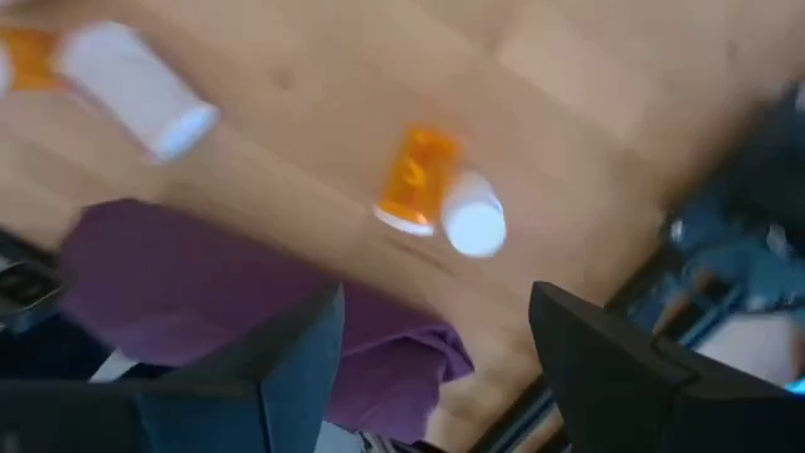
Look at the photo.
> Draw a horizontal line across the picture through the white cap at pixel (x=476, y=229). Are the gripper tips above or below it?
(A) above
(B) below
B
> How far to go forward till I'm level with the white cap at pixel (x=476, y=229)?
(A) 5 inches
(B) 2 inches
A
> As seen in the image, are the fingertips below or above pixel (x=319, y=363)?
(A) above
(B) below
A
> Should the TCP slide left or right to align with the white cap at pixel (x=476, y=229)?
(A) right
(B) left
A
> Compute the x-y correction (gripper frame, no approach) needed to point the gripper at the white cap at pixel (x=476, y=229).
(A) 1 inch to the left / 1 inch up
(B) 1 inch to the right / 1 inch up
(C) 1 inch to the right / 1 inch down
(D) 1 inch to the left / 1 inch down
C
